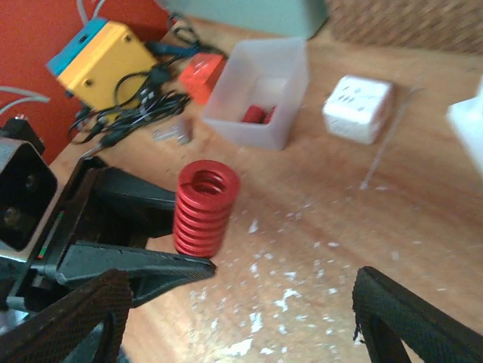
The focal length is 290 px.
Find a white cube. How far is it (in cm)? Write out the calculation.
Pixel: (356, 111)
Edges: (348, 139), (366, 78)
Size in the image = sqrt((366 - 348)^2 + (139 - 78)^2) = 64 px
Physical size: about 7.3 cm
Distance from the camera = focal length * physical size / size in the image = 290 * 7.3 / 64 = 33.1 cm
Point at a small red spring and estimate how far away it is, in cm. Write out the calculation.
Pixel: (208, 185)
Edges: (192, 256), (214, 161)
Size in the image = sqrt((214 - 192)^2 + (256 - 161)^2) = 98 px
Physical size: about 5.3 cm
Distance from the camera = focal length * physical size / size in the image = 290 * 5.3 / 98 = 15.7 cm
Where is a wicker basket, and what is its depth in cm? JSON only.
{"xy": [433, 24], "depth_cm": 34.4}
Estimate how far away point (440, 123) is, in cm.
33.9
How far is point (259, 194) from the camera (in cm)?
39.6
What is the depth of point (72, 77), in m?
0.51
